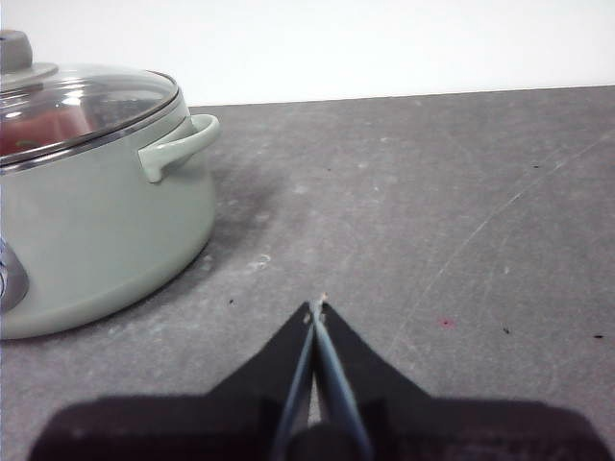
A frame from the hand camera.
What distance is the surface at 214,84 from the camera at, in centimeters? 81.1
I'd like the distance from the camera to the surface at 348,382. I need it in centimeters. 8.3
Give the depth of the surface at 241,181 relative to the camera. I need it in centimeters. 52.3
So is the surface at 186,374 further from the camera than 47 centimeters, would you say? no
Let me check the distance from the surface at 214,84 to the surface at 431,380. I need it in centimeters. 71.0
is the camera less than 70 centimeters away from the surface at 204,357 yes
